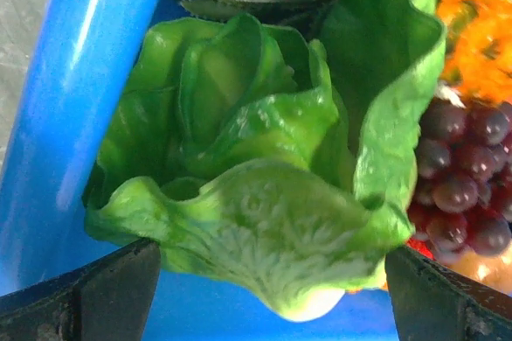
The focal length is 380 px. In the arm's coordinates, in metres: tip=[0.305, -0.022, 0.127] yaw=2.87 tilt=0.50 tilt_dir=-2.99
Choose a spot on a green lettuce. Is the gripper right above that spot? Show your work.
Green lettuce: pixel (266, 172)
Spot straight below the gripper: (270, 245)
Gap right in the picture ≈ -0.005 m
Gap up in the picture ≈ 0.043 m
Picture right, in the arm's axes = (cos(yaw), sin(yaw)) = (cos(2.87), sin(2.87)) = (-0.963, 0.268)
Picture up, in the arm's axes = (-sin(yaw), cos(yaw)) = (-0.268, -0.963)
Move = gap right · picture right + gap up · picture up = -0.005 · (-0.963, 0.268) + 0.043 · (-0.268, -0.963) = (-0.007, -0.043) m
Goal = tip + move = (0.305, -0.022) + (-0.007, -0.043) = (0.298, -0.065) m
Length of the move = √((-0.007)² + (-0.043)²) = 0.044 m
Lined up (within 0.02 m)? 0.044 ≥ 0.02, so no
